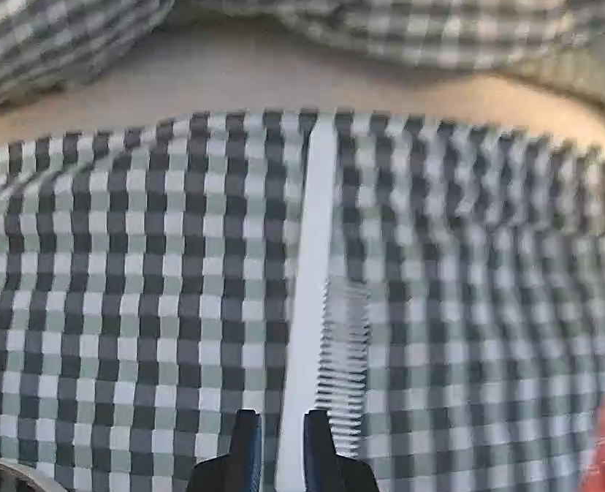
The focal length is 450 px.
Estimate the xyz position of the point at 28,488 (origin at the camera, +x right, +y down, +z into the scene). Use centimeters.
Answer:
(-10.8, 9.2, 13.4)

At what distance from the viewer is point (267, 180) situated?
0.635 ft

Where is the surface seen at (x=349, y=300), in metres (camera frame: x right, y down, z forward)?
(0.019, 0.022, 0.180)

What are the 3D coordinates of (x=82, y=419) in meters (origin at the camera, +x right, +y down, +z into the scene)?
(-0.086, 0.066, 0.151)

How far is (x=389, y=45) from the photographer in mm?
225

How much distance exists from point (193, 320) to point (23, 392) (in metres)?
0.079

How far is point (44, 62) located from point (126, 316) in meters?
0.154

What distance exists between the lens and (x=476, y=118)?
0.239 meters

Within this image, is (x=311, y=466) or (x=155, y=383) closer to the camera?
(x=311, y=466)

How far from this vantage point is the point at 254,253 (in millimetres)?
185

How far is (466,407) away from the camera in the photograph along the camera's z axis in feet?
0.544

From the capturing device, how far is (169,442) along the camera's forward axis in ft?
0.494

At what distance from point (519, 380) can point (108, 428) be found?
170mm

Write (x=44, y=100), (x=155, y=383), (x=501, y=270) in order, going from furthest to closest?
(x=44, y=100) > (x=501, y=270) > (x=155, y=383)

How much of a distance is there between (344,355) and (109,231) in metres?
0.112

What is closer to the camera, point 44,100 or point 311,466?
point 311,466

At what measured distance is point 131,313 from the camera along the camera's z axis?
0.171 meters

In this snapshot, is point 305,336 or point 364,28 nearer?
point 305,336

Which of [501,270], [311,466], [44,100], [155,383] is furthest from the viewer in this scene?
[44,100]

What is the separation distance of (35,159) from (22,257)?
2.17 inches

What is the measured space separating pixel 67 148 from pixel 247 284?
0.383 ft

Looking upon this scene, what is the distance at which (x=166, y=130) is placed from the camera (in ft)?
0.657

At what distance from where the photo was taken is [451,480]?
0.153 metres
